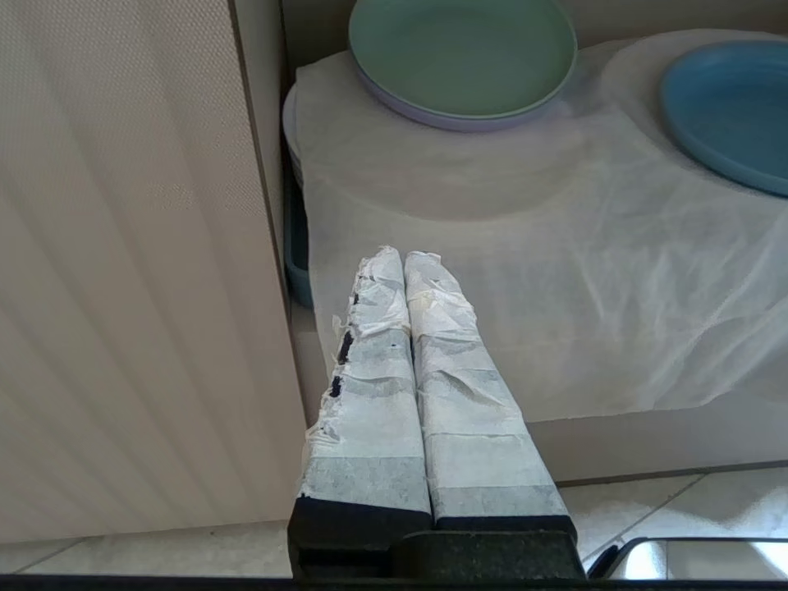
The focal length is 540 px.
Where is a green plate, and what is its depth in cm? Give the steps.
Pixel: (472, 58)
Endpoints: (355, 59), (574, 59)
Size in pixels = 574 − 355 = 219 px
True size ≈ 18.9 cm
Distance from the camera = focal length × true size ÷ size in pixels = 540 × 18.9 ÷ 219 = 46.6 cm
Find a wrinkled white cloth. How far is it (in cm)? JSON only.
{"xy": [672, 290], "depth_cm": 38.7}
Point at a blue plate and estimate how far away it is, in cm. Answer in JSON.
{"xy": [771, 103], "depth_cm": 45.9}
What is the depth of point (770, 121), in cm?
44.4
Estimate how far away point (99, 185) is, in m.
0.250
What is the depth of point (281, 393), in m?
0.404
